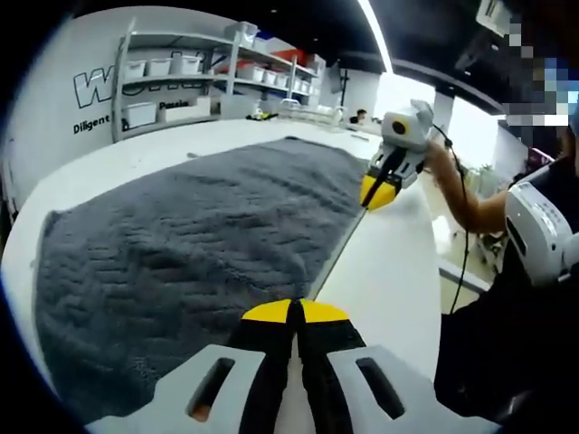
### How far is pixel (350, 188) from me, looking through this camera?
31 centimetres

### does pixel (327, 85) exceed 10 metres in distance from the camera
no

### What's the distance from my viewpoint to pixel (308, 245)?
18 centimetres

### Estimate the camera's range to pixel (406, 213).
27 centimetres

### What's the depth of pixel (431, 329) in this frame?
10 centimetres

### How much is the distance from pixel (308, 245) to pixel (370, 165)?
19 centimetres

